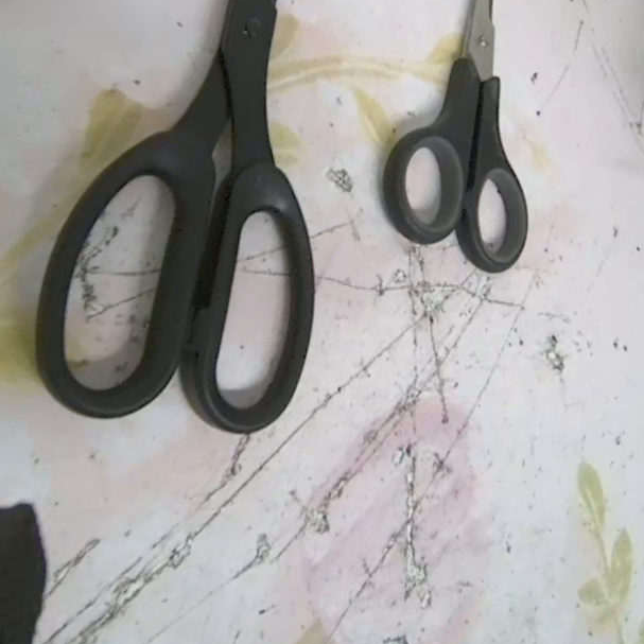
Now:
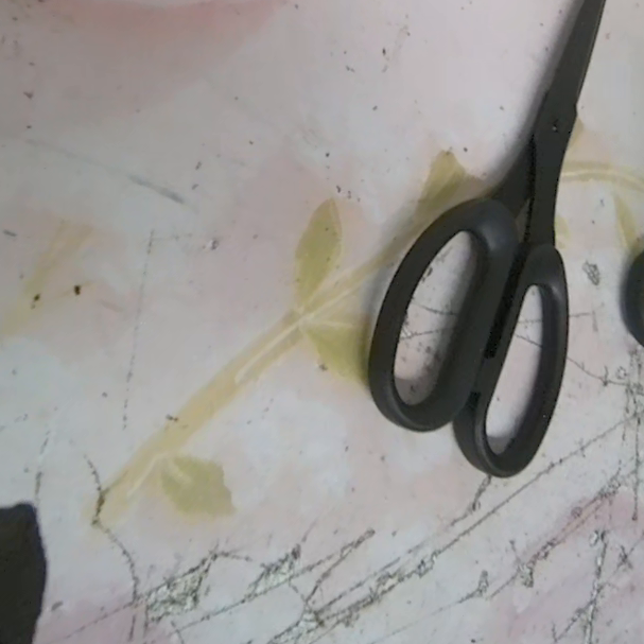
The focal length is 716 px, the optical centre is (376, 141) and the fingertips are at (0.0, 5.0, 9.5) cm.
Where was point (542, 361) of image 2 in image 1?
[291, 291]
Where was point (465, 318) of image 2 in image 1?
[167, 273]
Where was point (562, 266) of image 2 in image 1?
[289, 183]
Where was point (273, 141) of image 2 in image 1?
out of view
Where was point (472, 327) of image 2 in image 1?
[175, 280]
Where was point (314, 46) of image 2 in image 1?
out of view
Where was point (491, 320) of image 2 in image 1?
[197, 267]
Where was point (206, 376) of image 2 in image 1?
out of view
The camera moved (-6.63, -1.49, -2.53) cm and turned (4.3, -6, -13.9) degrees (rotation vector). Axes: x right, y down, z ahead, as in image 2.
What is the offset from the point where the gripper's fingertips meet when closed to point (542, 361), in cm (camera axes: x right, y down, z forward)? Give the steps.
Match in image 1: (291, 291)
Lens distortion: small
Without the rotation = (291, 291) rotated by (-4.3, 6, 13.9) degrees = (325, 330)
Disparity in x = 325 − 542 = -217 px
Pixels from centre = 325 − 376 = -51 px
Depth = (focal length × move right − pixels from centre × move ahead) / disparity = (716 × (-6.63) − (-51) × (-2.53)) / (-217) = (-4747.08 − 129.03) / (-217) = -4876.11 / (-217) = 22.5 cm
Right of the camera ≈ 5.2 cm
Down from the camera ≈ 6.5 cm
Offset = (right, down, depth) − fingertips = (5.2, 6.5, 22.5) − (0.0, 5.0, 9.5) = (5.2, 1.5, 13.0) cm
If I closed now, would that point be between the fingertips? no
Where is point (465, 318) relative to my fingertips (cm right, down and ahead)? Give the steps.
Match in image 1: (167, 273)
Lens distortion: small
Without the rotation = (167, 273) rotated by (-4.3, 6, 13.9) degrees = (212, 280)
Disparity in x = 212 − 465 = -253 px
Pixels from centre = 212 − 376 = -164 px
Depth = (focal length × move right − pixels from centre × move ahead) / disparity = (716 × (-6.63) − (-164) × (-2.53)) / (-253) = (-4747.08 − 414.92) / (-253) = -5162 / (-253) = 20.4 cm
Right of the camera ≈ 2.5 cm
Down from the camera ≈ 4.7 cm
Offset = (right, down, depth) − fingertips = (2.5, 4.7, 20.4) − (0.0, 5.0, 9.5) = (2.5, -0.3, 10.9) cm
If I closed now, would that point be between the fingertips? no
